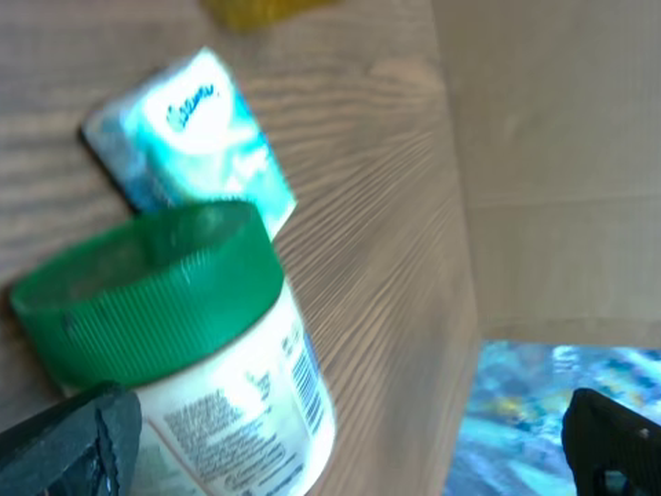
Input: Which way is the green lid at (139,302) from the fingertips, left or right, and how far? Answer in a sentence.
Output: In the left-right direction, the green lid at (139,302) is displaced from the claw by 4.5 centimetres left.
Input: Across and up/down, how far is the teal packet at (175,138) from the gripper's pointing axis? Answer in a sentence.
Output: In the gripper frame, pointing the fingers straight at the teal packet at (175,138) calls for a shift of 5.4 centimetres left and 4.1 centimetres up.
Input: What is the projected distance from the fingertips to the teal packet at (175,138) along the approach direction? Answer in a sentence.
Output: For the fingertips to be even with the teal packet at (175,138), the arm must advance 7.3 centimetres.
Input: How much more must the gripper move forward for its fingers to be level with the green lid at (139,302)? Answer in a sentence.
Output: To be level with the green lid at (139,302), the gripper must still advance 1.3 centimetres.
